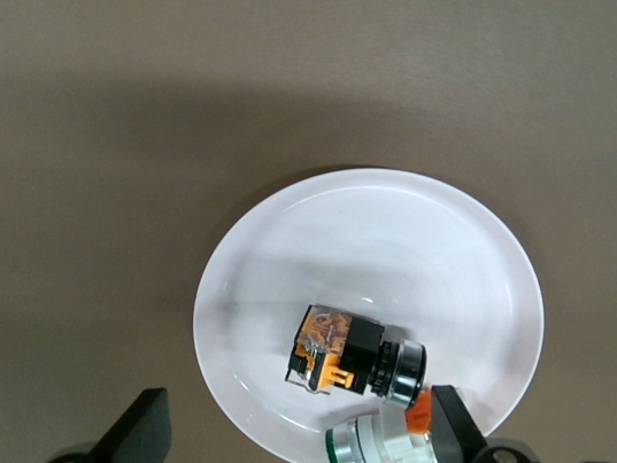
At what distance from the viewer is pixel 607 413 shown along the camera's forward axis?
0.26m

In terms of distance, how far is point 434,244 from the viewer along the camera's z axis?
0.756ft

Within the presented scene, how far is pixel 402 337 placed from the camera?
25.0cm

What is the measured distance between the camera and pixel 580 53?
7.96 inches

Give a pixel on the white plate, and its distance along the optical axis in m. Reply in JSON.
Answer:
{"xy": [464, 265], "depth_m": 0.233}

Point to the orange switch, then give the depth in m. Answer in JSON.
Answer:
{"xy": [355, 355], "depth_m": 0.218}

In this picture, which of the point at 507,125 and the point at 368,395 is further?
the point at 368,395

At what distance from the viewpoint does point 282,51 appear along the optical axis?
213 millimetres

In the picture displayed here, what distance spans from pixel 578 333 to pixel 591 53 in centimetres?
15.0

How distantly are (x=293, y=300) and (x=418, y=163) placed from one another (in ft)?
0.33

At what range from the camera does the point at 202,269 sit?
0.823 feet

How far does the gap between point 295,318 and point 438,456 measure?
12.7cm

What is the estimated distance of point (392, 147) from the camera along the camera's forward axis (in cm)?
22.3

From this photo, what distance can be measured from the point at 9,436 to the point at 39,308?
100mm

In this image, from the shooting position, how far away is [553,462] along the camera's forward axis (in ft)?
0.89

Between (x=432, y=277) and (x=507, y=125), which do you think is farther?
(x=432, y=277)

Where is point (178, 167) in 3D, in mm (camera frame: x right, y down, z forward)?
(-67, -33, 234)

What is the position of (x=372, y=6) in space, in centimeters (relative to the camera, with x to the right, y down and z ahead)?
(3.0, -10.4, 20.4)
